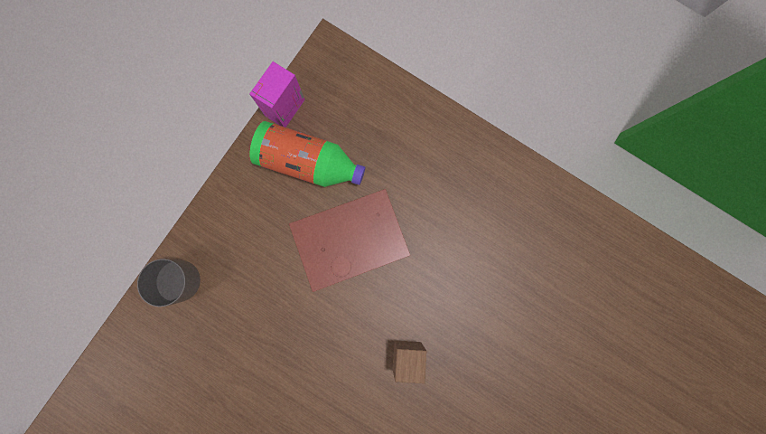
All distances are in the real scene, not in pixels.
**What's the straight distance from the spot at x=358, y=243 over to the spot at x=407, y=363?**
19.5 cm

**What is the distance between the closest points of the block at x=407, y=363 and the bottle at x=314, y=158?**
24.8 cm

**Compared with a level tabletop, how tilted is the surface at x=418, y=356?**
0 deg

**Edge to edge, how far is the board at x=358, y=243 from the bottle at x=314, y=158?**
2.5 cm

